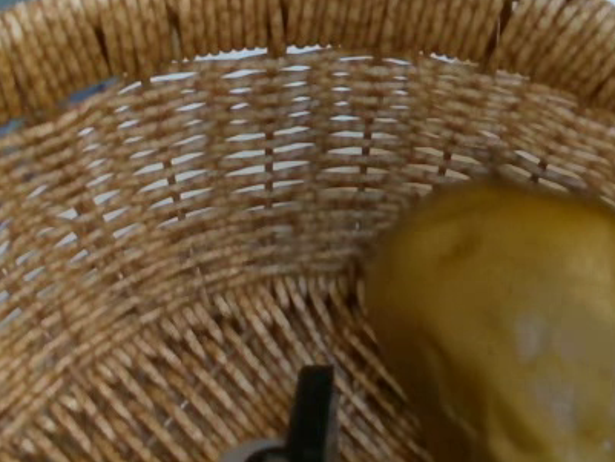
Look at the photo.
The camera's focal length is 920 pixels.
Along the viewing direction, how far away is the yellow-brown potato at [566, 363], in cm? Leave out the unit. 17.2
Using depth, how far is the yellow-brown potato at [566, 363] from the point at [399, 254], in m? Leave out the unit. 0.043
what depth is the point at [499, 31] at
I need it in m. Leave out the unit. 0.192
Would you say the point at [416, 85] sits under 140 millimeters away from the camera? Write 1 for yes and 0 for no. 0
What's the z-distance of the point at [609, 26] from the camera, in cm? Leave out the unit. 18.3
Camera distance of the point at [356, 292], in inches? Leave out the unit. 9.2
